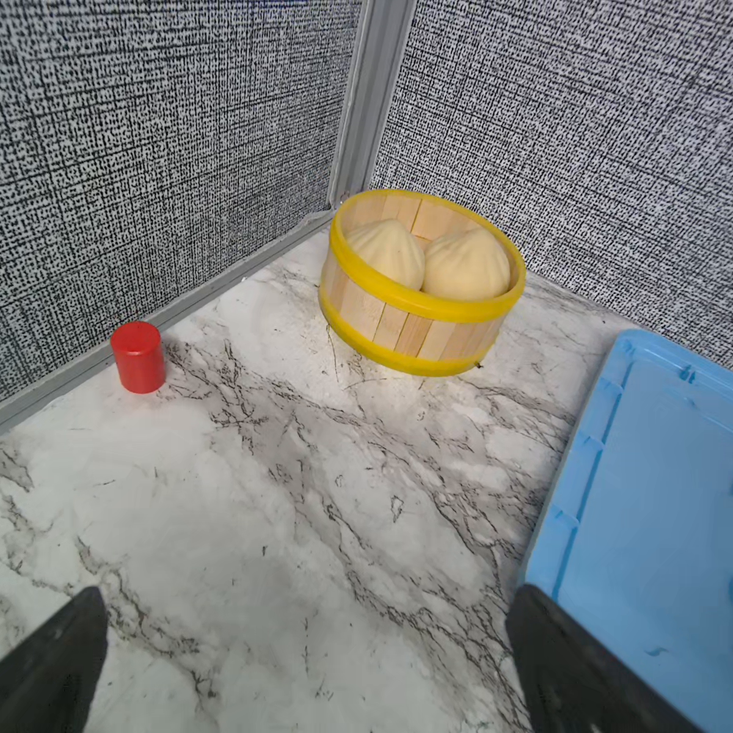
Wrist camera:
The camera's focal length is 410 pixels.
[request] Which object is more distant from the gripper's fingertips, the red cup or the yellow steamer basket located at (424, 334)?
[reply] The yellow steamer basket.
[request] Where the blue lid is the reference, is the yellow steamer basket located at (424, 334) right or left of it in the photo?
[reply] Left.
[request] Would a 0.16 m advance of the gripper push its fingertips past the spot where they're even with the blue lid?
[reply] Yes.
[request] If the yellow steamer basket located at (424, 334) were slid to the blue lid, which way would it move in the image, down or up?
[reply] Down.
